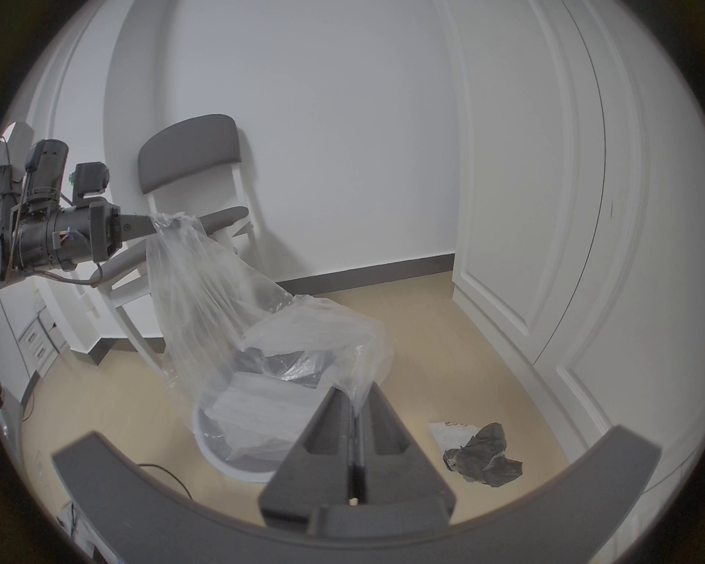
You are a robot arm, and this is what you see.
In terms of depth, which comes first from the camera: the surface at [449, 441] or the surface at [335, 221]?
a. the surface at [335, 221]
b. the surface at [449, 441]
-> b.
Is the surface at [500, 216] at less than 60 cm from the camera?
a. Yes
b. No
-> a.
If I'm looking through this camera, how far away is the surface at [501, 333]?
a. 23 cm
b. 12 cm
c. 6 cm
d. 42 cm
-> d.
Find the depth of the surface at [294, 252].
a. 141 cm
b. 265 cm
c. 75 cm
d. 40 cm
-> c.
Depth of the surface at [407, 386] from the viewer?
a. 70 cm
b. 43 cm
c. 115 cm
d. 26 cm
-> b.
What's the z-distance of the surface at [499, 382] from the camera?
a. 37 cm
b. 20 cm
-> a.
